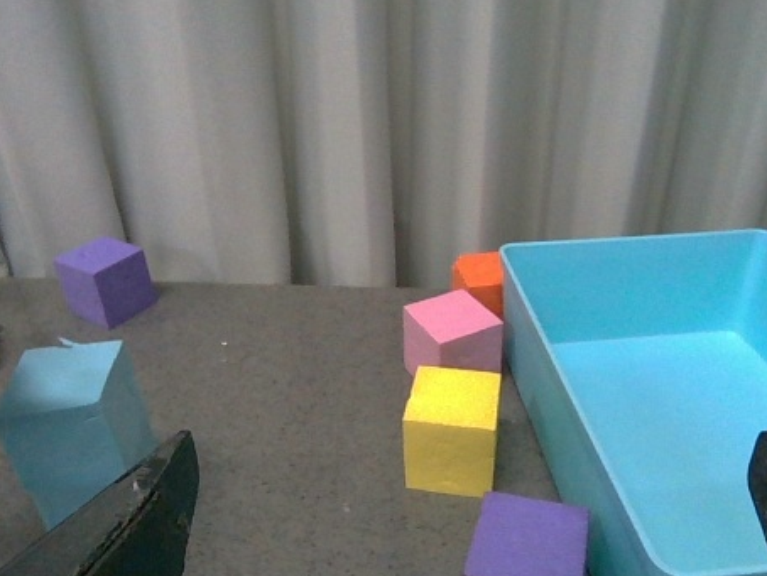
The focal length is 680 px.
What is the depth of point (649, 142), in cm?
63.0
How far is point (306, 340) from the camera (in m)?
0.617
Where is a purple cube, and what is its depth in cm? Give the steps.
Pixel: (105, 281)
Edge pixels: (91, 240), (122, 321)
Size in the image = √((122 − 91)² + (321 − 240)²) = 87 px
True size ≈ 8.5 cm
Depth = focal length × true size / size in the image = 680 × 8.5 / 87 = 66.4 cm
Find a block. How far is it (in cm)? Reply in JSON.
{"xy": [526, 561], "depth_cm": 33.4}
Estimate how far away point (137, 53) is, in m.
0.608
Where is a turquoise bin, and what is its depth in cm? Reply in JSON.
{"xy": [664, 348], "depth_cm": 59.6}
